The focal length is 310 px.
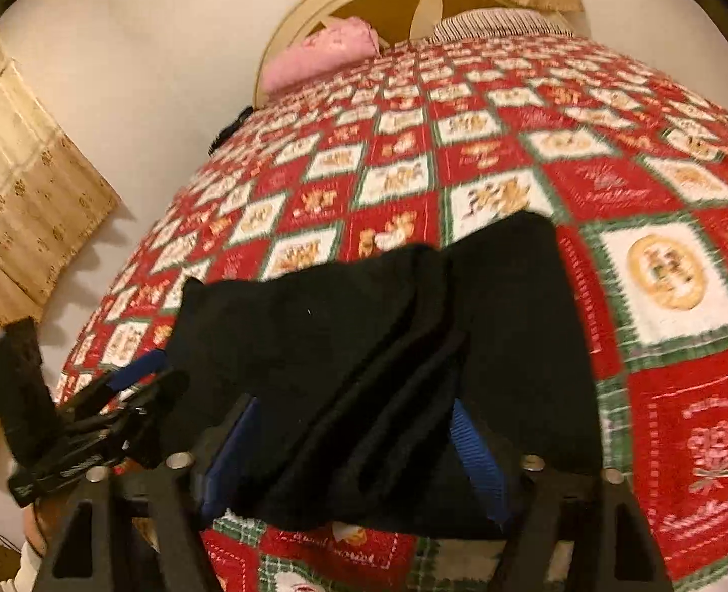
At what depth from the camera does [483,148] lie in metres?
0.279

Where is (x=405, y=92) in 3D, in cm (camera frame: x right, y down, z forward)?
(8.7, -41.5, 52.9)

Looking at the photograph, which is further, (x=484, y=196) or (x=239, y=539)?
(x=484, y=196)

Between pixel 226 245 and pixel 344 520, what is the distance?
0.357m

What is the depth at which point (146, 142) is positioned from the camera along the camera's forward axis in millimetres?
1361

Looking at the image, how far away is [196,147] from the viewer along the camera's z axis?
5.672 ft

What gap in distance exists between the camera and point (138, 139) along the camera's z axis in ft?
4.274

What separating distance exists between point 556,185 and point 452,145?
0.516ft

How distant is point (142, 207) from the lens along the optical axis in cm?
137.6

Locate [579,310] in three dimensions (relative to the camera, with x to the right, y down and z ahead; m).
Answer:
(0.102, 0.005, 0.121)

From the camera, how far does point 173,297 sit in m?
0.362

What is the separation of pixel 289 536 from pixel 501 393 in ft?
0.444

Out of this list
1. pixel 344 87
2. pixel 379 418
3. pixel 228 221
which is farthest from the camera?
pixel 344 87

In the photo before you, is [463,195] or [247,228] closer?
[463,195]

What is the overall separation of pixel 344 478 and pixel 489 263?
0.444 feet

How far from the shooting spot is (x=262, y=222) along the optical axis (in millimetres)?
370

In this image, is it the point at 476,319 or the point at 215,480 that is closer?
the point at 215,480

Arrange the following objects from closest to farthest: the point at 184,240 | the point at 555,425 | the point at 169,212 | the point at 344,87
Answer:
the point at 555,425
the point at 184,240
the point at 169,212
the point at 344,87

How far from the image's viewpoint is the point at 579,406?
0.318ft

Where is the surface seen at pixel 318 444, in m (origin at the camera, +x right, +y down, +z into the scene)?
(-0.020, 0.066, 0.127)

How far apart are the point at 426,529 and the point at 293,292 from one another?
0.516ft

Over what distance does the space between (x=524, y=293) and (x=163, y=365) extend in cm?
27.1

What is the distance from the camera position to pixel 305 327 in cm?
17.9
